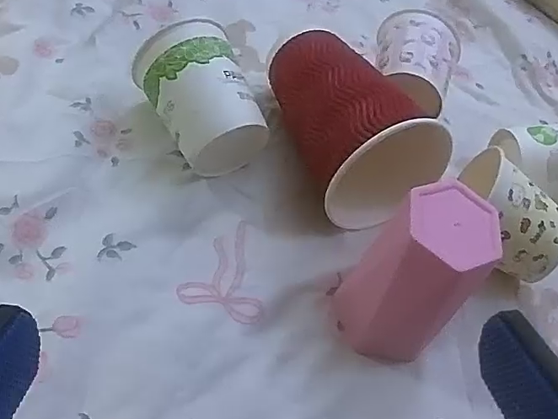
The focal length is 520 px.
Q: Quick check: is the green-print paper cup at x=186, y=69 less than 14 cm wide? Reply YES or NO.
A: YES.
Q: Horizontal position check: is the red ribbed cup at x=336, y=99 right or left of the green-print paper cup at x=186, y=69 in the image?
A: right
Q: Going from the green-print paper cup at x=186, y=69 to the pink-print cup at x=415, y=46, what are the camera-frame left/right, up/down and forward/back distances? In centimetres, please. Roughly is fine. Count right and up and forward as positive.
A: (16, 3, 5)
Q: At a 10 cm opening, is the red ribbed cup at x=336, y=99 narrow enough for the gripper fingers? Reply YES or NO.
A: YES.
